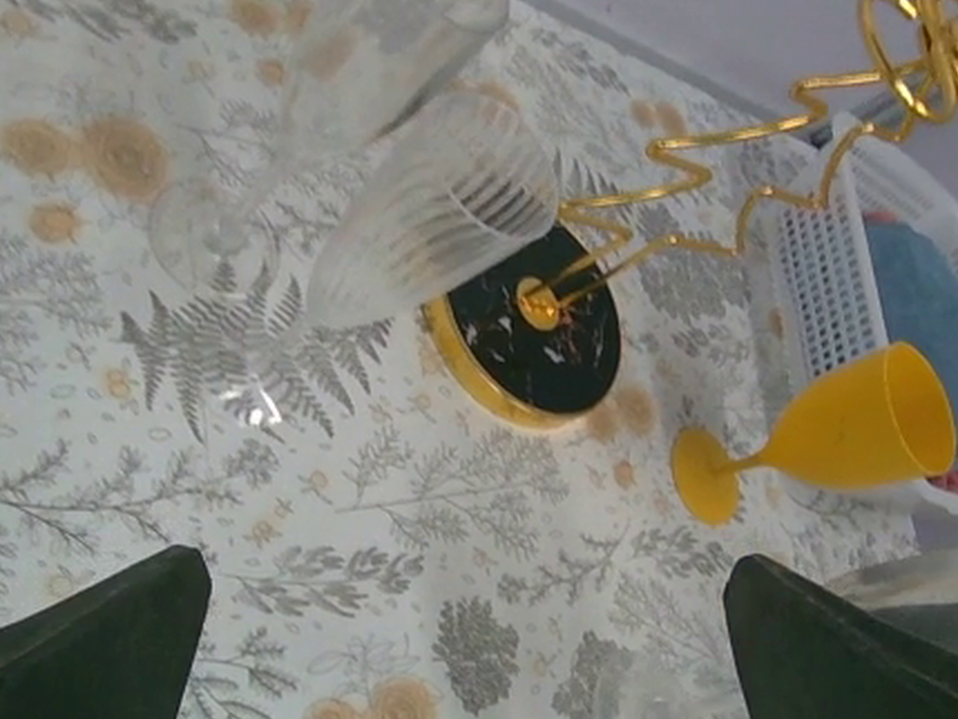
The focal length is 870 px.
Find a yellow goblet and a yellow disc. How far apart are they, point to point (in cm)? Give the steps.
Yellow goblet: pixel (869, 423), depth: about 51.1 cm
Yellow disc: pixel (706, 487), depth: about 64.6 cm
Offset across the image: about 7.5 cm
Depth offset = 64.6 - 51.1 = 13.5 cm
Distance = sqrt(offset across the image^2 + depth offset^2) = sqrt(7.5^2 + 13.5^2) = 15.4 cm
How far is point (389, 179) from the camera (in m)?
0.296
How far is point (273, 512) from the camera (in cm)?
42.9
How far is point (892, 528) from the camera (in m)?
0.806
